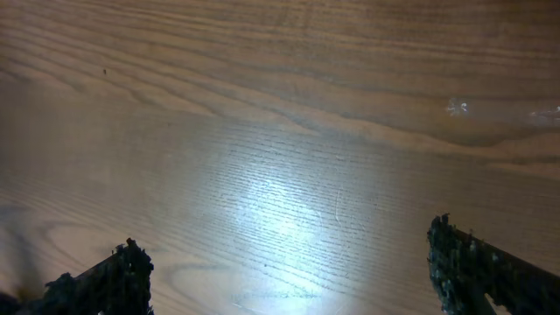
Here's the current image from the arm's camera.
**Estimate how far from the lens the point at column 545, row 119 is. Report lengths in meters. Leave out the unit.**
0.22

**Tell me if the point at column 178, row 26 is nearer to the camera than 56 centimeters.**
yes

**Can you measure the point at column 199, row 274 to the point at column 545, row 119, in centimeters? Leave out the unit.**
38

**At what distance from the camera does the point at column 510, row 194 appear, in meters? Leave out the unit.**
0.24

